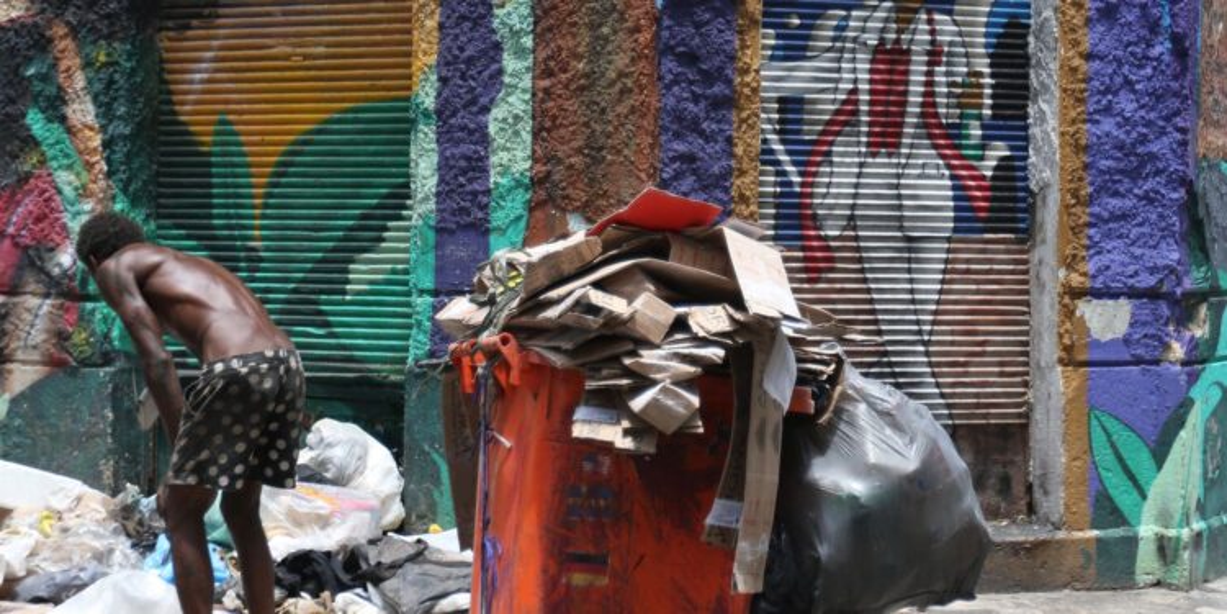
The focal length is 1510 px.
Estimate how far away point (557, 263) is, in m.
4.059
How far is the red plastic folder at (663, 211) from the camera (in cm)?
418.4
